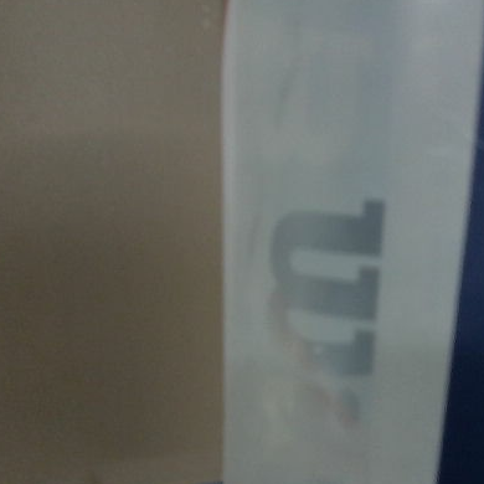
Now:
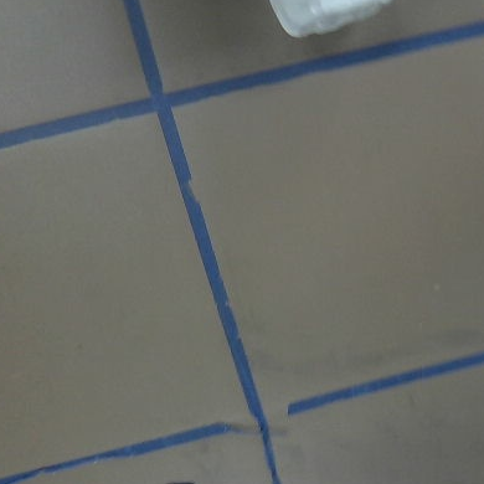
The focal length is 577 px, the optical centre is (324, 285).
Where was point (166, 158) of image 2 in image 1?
out of view
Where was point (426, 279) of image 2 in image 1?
out of view
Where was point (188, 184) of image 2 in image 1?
out of view
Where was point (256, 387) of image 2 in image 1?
out of view
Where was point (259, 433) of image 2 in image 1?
out of view
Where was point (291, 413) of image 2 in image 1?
out of view
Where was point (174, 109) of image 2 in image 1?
out of view
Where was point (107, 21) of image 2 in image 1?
out of view
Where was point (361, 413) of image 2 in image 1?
out of view
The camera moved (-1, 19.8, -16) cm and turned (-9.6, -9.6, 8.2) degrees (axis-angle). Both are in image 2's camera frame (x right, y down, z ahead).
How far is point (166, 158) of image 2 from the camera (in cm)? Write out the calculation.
Same point in image 1: out of view, so can't triangulate
Depth by eye ≈ 39.9 cm
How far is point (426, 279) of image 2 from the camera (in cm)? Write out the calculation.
Same point in image 1: out of view, so can't triangulate
Depth by eye ≈ 43.6 cm
